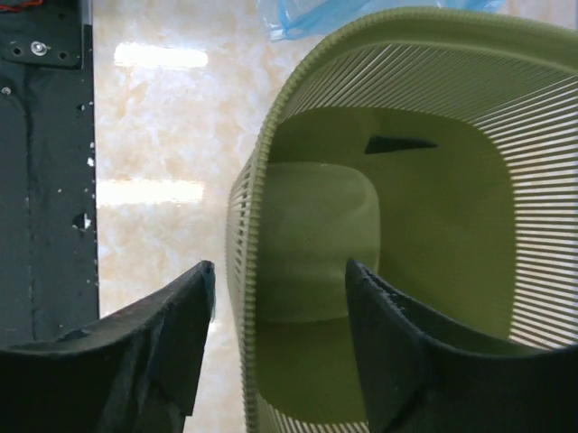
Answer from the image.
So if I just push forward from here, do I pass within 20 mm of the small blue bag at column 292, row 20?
no

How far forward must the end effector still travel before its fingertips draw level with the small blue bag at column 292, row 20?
about 388 mm

